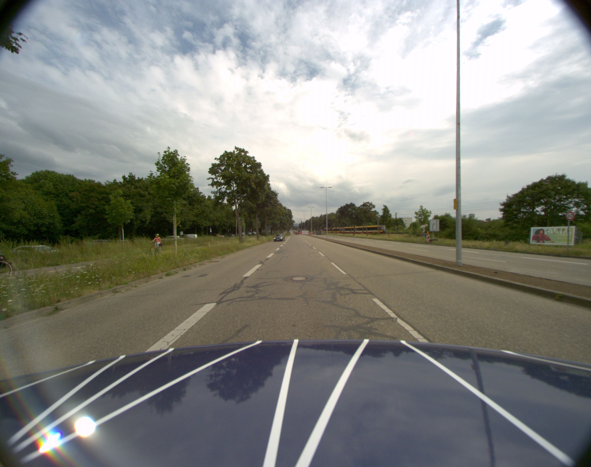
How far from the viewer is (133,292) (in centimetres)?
651

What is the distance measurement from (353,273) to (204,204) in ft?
175

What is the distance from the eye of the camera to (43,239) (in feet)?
86.7

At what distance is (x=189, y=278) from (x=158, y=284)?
1.31 m

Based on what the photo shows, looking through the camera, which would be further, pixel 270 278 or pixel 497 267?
pixel 497 267

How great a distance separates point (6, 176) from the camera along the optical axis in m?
17.7

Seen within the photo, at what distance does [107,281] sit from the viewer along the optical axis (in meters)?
6.81

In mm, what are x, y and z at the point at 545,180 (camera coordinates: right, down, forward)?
(42995, -9580, 35874)

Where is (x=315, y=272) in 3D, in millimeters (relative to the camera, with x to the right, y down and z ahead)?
(829, 1620, 9239)

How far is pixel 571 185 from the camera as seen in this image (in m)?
33.0

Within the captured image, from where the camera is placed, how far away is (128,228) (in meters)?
34.7

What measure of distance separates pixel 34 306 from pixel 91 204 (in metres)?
32.0

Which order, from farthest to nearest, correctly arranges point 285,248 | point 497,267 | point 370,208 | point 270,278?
point 370,208 → point 285,248 → point 497,267 → point 270,278

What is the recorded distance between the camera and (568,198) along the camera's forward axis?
31593 millimetres

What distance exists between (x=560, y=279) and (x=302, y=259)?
36.2ft

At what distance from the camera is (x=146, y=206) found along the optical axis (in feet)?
102

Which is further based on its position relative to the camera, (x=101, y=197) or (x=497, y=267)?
(x=101, y=197)

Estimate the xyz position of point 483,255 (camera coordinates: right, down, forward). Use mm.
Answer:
(14330, 1511, 15870)

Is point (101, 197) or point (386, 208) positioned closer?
point (101, 197)

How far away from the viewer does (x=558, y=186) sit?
111ft

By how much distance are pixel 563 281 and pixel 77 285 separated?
50.8 feet

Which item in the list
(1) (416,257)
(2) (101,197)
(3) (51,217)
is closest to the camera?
(1) (416,257)

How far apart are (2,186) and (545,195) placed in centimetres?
6704
